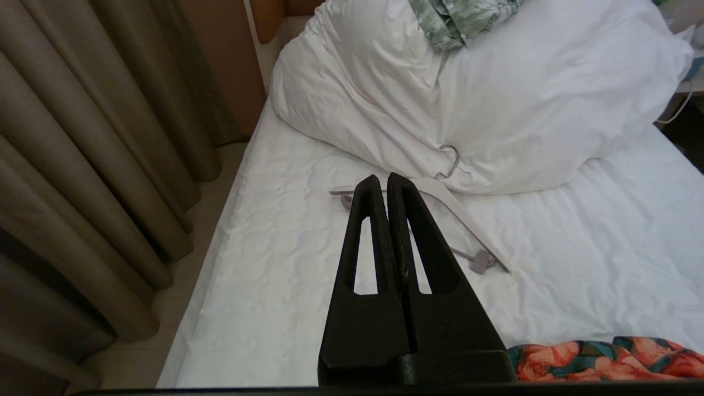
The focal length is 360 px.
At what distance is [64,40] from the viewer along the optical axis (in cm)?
113.0

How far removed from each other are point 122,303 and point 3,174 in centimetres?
54.1

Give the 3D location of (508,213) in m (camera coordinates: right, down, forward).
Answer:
(0.367, 0.027, 0.845)

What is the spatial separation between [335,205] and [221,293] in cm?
33.3

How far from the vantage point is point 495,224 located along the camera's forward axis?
825 millimetres

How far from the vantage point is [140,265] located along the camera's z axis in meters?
1.35

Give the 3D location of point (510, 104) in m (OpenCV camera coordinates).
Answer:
(0.346, -0.216, 0.786)

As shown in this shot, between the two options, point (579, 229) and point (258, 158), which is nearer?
point (579, 229)

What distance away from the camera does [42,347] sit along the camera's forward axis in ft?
3.72

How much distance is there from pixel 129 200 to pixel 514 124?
1290mm

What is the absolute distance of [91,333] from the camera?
1.28 meters

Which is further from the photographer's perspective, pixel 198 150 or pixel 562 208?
pixel 198 150

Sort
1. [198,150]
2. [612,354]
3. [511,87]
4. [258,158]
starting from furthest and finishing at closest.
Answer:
[198,150], [258,158], [511,87], [612,354]

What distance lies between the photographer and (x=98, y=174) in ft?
4.05

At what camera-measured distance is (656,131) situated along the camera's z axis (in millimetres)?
1008

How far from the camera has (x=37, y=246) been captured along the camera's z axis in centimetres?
104.1

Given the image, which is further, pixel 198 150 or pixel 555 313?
pixel 198 150

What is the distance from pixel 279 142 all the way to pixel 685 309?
1007 mm

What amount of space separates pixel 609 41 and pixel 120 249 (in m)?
1.61

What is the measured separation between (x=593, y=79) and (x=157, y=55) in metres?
1.53

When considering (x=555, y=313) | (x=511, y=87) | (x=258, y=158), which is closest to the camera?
(x=555, y=313)

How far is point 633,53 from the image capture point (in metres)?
0.86

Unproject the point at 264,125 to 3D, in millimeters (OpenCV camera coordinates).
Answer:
(-290, -253, 1168)
